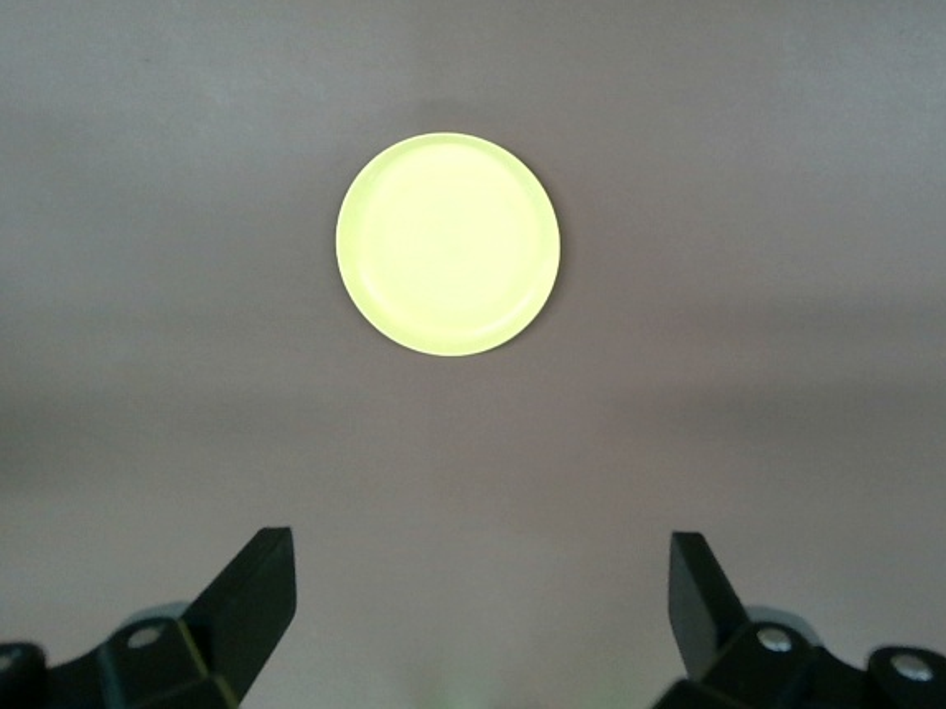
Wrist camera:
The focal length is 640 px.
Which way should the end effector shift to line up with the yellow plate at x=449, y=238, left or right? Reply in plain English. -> Left!
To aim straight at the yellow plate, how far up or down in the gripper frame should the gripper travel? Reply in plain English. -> 8.1 cm up in the wrist view.
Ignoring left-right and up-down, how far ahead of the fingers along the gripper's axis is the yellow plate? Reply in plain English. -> Looks like 38.5 cm.
